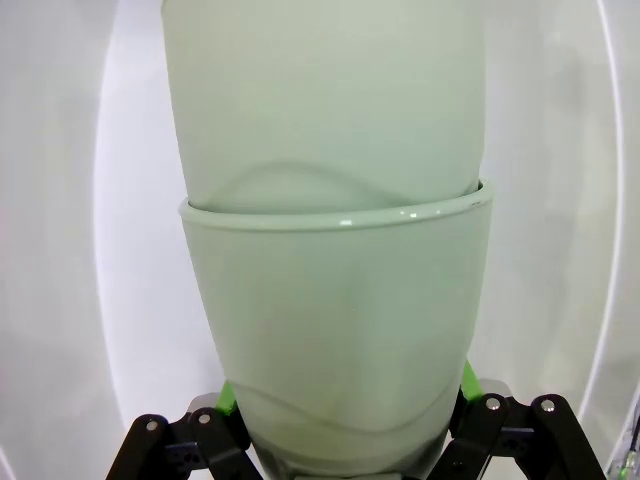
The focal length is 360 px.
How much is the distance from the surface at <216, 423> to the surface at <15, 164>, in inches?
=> Approximately 7.8 inches
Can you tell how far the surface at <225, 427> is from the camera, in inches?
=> Approximately 3.5 inches
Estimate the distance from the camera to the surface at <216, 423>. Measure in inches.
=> Approximately 3.6 inches
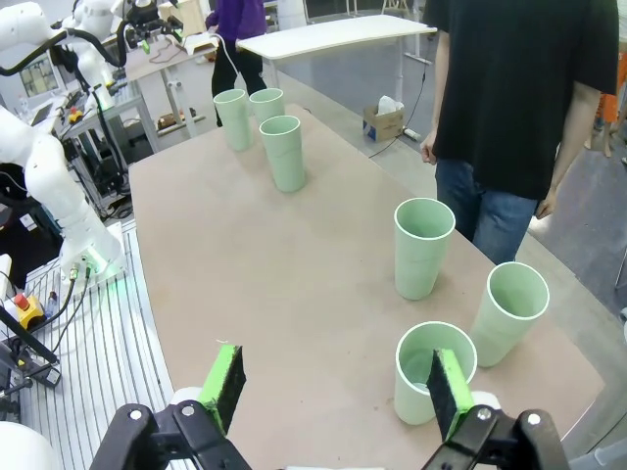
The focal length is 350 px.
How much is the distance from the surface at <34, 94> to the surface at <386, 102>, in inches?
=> Approximately 122.7 inches
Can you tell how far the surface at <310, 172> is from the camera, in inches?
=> Approximately 33.8 inches
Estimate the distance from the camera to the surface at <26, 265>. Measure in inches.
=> Approximately 73.4 inches
